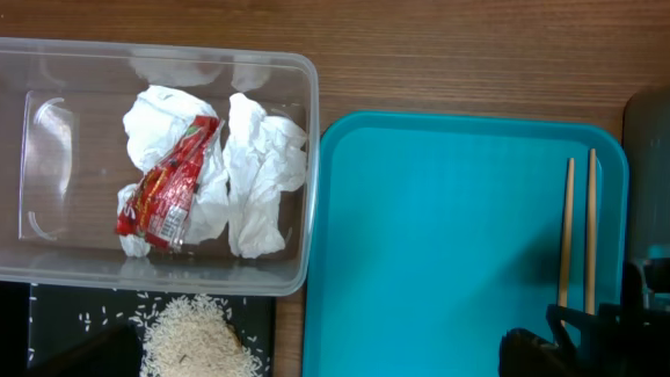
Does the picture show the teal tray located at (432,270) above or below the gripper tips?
Above

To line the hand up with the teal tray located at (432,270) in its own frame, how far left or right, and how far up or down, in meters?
Right by 0.111 m, then down by 0.149 m

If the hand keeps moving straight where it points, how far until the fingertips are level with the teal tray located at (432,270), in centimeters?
24.3 cm

